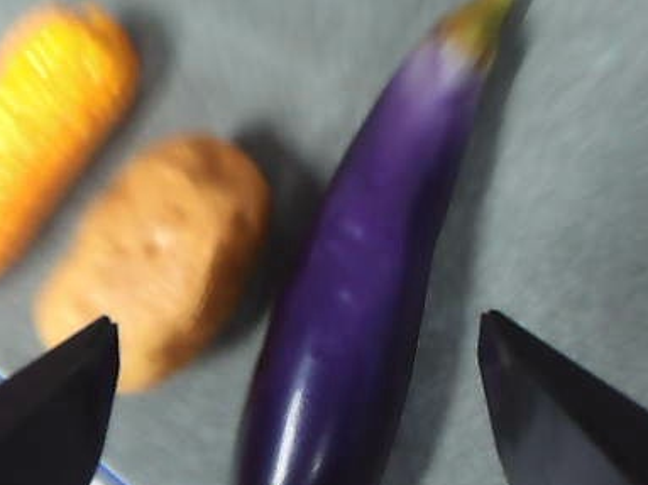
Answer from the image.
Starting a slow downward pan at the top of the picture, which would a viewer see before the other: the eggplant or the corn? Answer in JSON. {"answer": "the corn"}
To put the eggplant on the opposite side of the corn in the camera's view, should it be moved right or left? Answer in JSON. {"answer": "left"}
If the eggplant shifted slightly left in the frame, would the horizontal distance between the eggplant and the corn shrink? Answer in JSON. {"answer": "yes"}
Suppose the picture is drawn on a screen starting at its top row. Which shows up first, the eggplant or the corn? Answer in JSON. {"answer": "the corn"}
